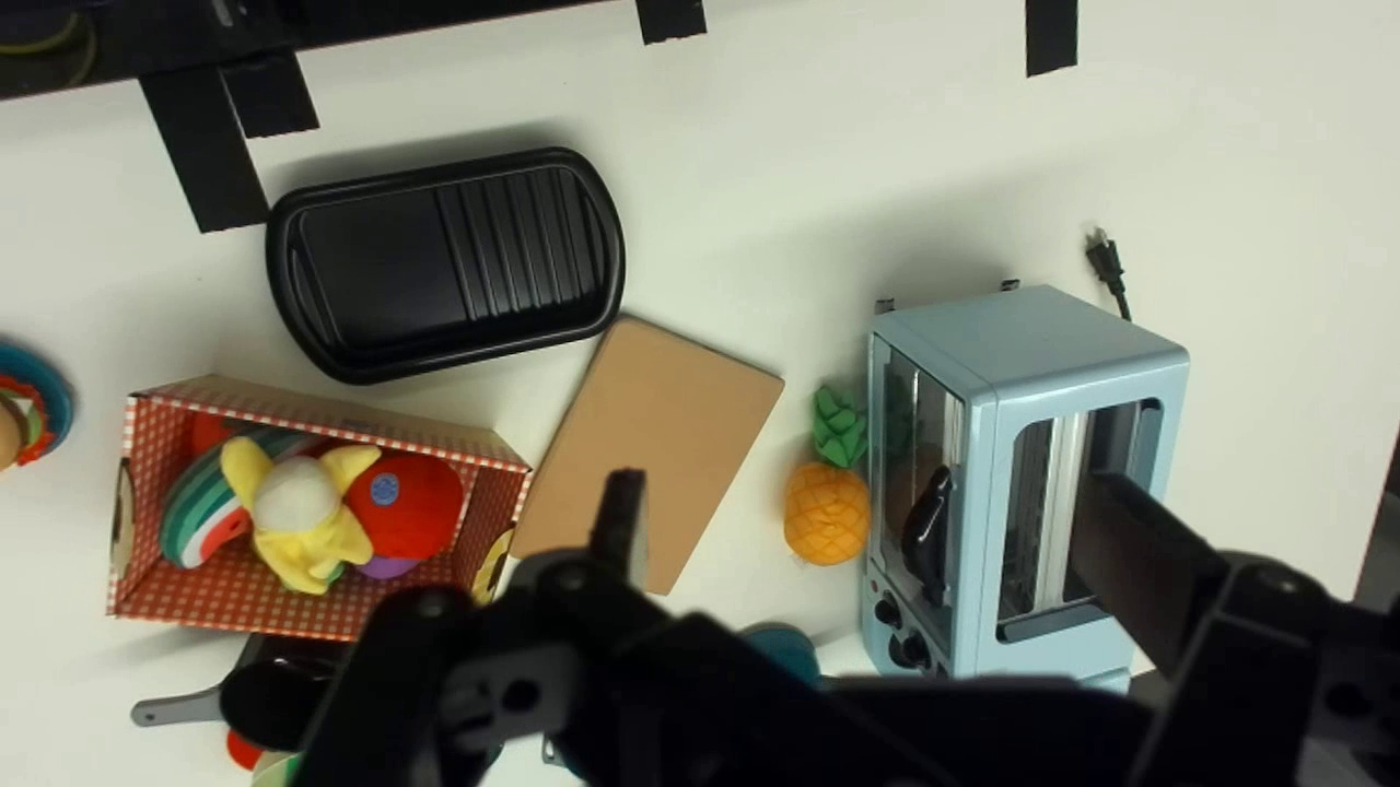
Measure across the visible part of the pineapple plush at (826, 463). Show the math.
Actual span: about 16.6 cm
Opposite edges: (826, 388), (826, 564)
Apparent span = 564 - 388 = 176 px
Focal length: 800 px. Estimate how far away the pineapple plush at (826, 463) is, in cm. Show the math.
Depth = focal length * actual span / apparent span = 800 * 16.6 / 176 = 75.5 cm
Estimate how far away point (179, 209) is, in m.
0.570
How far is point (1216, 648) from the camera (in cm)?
9.3
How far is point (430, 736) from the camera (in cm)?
8.8
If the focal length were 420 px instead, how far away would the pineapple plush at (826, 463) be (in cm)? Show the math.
Depth = focal length * actual span / apparent span = 420 * 16.6 / 176 = 39.6 cm
